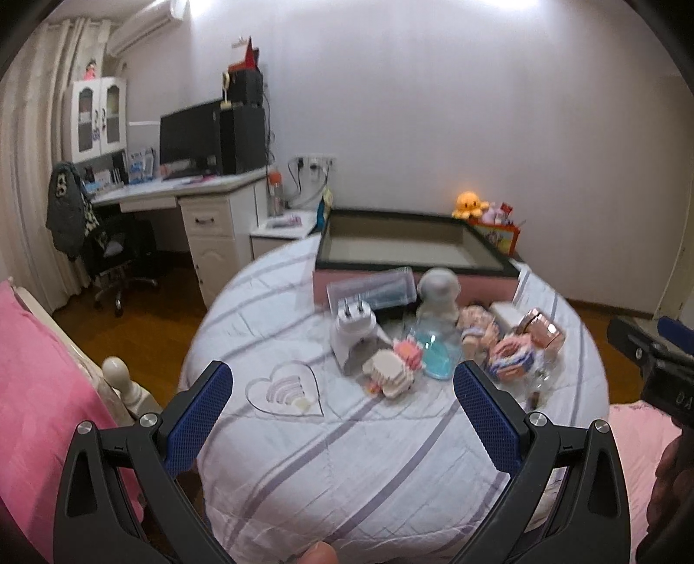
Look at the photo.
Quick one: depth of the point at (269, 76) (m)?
~1.162 m
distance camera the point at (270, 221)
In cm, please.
~140.1 cm
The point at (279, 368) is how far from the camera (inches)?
~9.3 in
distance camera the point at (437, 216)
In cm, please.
~50.3 cm
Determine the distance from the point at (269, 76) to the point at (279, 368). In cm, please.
~163.3 cm
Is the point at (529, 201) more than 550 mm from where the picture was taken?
yep
